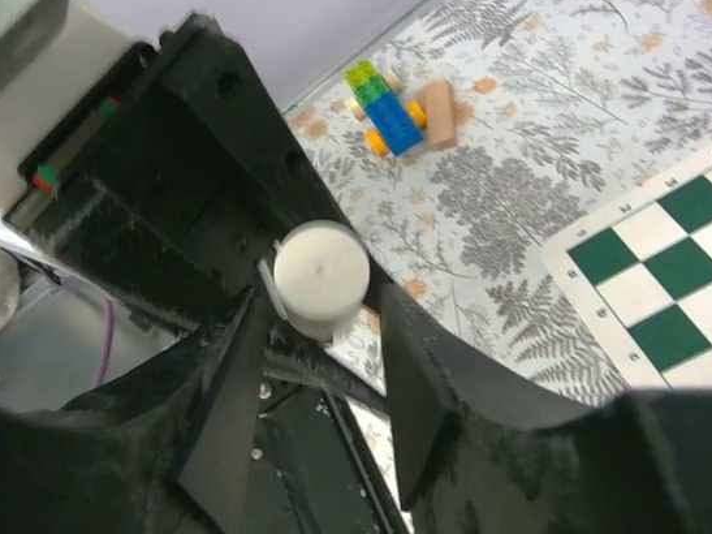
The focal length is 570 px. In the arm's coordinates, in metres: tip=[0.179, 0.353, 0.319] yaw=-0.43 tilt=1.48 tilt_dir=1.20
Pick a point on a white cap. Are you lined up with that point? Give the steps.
White cap: at (320, 272)
Spot straight below the gripper: (321, 296)
Offset right in the picture ≈ 0.008 m
Offset up in the picture ≈ -0.002 m
Picture right, in the arm's axes = (cos(yaw), sin(yaw)) = (cos(-0.43), sin(-0.43)) = (0.909, -0.417)
Picture up, in the arm's axes = (-sin(yaw), cos(yaw)) = (0.417, 0.909)
Move = offset right * picture right + offset up * picture up = 0.008 * (0.909, -0.417) + (-0.002) * (0.417, 0.909) = (0.006, -0.005) m
Goal = tip + move = (0.179, 0.353) + (0.006, -0.005) = (0.185, 0.348) m
Distance to move = sqrt(0.006^2 + (-0.005)^2) = 0.008 m
Lined up (within 0.02 m)? 0.008 < 0.02, so yes
